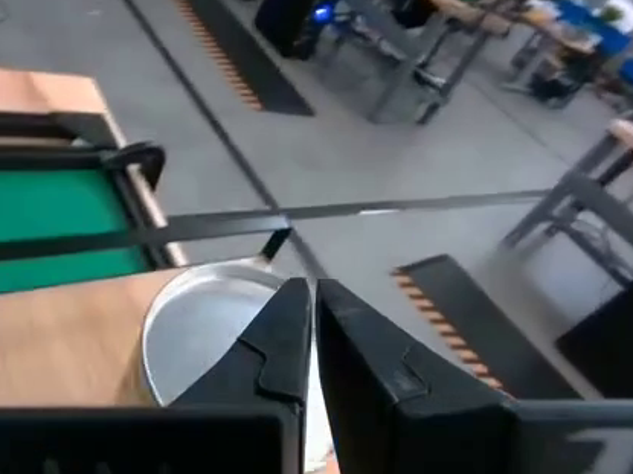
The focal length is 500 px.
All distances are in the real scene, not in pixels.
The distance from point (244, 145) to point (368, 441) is 2.3 metres.
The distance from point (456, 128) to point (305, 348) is 4.0 metres.
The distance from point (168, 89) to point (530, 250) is 2.1 metres.
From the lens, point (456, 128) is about 3.8 metres away.
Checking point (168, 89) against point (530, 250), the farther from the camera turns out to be point (530, 250).
